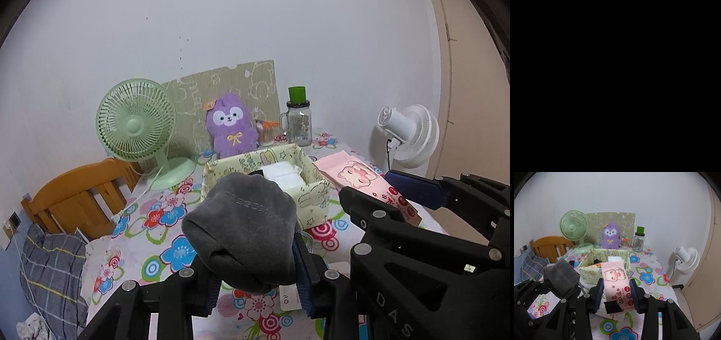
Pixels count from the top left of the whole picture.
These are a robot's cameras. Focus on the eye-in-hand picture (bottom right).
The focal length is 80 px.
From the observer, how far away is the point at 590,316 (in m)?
0.211

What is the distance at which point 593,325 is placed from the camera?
0.602 ft

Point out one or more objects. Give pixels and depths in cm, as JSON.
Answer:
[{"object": "pink wipes pack", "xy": [617, 283], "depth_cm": 11.5}, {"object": "white wall", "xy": [643, 197], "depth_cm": 46.3}]

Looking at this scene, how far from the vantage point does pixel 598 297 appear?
7.9cm

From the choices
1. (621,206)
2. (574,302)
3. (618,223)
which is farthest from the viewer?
(618,223)

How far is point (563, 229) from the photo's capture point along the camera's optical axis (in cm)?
41.9

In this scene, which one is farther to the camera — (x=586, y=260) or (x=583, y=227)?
(x=583, y=227)

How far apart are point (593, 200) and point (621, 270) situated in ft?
2.145

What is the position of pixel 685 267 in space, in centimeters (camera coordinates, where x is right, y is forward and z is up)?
(60.7, 51.5, -6.3)

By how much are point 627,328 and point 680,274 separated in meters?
1.154

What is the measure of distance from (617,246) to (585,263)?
31.5cm

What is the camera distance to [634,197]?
0.474 m

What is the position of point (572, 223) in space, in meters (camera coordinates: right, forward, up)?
(-0.272, 0.398, 0.230)

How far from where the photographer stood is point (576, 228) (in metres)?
0.424

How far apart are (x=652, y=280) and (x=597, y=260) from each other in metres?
0.298

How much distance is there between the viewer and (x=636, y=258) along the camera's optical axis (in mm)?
518

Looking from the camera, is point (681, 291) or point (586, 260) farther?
point (681, 291)

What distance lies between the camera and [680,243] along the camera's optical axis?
0.641m
